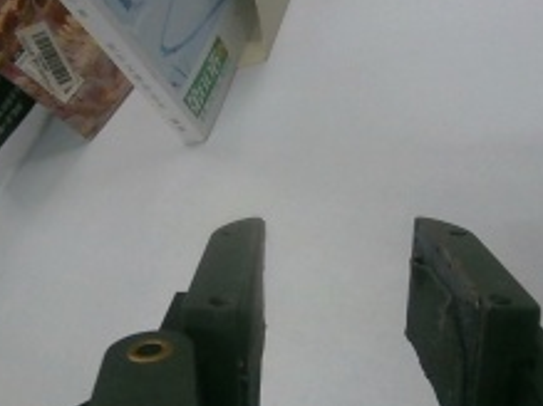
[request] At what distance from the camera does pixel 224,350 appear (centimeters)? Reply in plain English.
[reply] Close to 7.3 cm.
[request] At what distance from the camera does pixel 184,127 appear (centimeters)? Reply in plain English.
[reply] Close to 28.4 cm.
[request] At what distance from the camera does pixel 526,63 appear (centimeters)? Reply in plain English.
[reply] Close to 21.5 cm.
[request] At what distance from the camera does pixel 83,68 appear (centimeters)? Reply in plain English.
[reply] Close to 35.1 cm.
